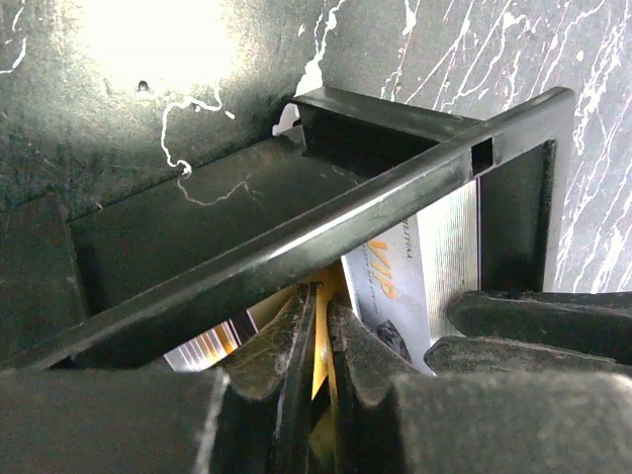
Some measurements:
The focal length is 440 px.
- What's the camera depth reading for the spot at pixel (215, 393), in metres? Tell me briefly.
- I'd say 0.038 meters.
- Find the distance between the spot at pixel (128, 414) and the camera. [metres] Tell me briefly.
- 0.032 meters from the camera.
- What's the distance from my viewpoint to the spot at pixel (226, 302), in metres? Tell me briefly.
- Roughly 0.078 meters.
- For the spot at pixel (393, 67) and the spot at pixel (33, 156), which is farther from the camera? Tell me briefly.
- That's the spot at pixel (393, 67).
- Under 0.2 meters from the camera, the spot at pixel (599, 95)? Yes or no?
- No.
